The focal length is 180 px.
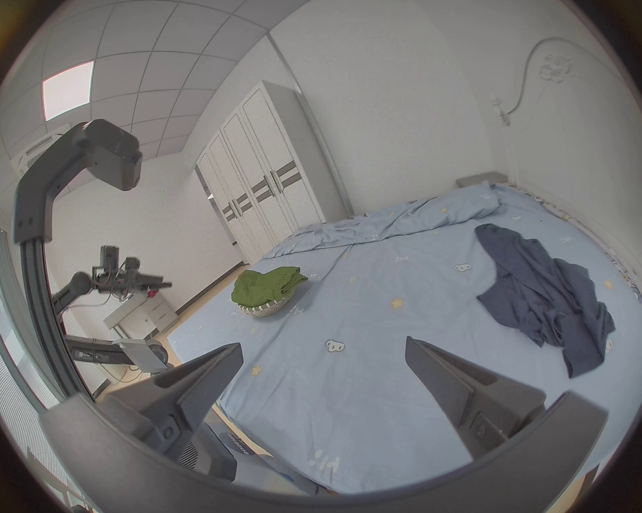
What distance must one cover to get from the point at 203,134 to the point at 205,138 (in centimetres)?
9.8

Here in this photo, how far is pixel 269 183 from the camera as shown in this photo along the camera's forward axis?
1.735m

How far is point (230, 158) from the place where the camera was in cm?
178.8

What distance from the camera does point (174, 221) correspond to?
275.6cm

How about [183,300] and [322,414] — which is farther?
[183,300]

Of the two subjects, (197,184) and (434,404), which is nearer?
(434,404)

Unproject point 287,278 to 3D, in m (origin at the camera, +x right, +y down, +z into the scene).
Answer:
(-0.125, 0.079, 0.643)

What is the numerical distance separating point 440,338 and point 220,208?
2.836 metres

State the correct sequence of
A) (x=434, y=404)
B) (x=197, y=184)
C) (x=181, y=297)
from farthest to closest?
(x=197, y=184)
(x=181, y=297)
(x=434, y=404)

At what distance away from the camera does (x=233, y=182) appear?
6.437 feet

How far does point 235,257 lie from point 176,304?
1589mm

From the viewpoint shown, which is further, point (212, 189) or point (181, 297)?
point (181, 297)

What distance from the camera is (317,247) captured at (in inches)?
44.82

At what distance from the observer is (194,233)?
3053 millimetres

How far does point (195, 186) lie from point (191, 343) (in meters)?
3.747

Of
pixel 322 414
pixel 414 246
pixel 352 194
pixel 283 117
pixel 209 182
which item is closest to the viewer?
pixel 322 414

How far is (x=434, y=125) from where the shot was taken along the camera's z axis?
119.2 cm

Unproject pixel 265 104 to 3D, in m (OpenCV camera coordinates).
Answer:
(-0.501, -1.399, 1.281)

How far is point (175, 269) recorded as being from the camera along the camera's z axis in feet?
8.843

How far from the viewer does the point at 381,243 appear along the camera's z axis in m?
0.823

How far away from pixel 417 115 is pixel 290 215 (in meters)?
1.584

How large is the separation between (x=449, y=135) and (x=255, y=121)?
1811 millimetres

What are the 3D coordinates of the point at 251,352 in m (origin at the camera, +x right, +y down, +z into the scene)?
(-0.218, 0.301, 0.491)
